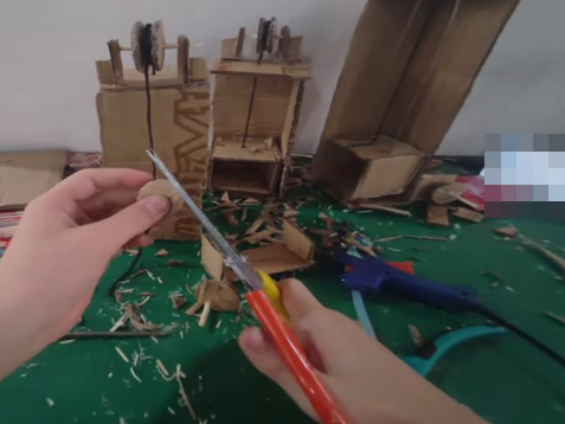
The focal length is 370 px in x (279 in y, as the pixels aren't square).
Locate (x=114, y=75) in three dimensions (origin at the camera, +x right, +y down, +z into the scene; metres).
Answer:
(-0.122, -0.137, 0.248)

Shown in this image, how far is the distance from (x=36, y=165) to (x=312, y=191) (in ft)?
1.319

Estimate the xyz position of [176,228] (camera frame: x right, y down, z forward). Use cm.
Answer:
(-10.8, 2.4, 38.3)

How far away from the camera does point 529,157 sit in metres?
0.631

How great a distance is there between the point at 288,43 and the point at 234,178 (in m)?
0.222

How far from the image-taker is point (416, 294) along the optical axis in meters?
0.394

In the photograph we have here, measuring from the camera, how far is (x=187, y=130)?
30.0cm

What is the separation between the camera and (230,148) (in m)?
0.471

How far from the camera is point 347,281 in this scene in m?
0.388

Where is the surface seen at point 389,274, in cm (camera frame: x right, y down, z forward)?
(8.8, 7.1, 39.8)

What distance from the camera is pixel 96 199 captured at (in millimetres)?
214

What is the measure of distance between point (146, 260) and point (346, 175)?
0.305 metres

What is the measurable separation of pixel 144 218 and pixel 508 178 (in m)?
0.577

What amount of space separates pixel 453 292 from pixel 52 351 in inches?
13.40

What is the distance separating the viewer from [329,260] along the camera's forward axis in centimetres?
41.8

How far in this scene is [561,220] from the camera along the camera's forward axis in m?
0.610

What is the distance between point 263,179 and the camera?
0.521m
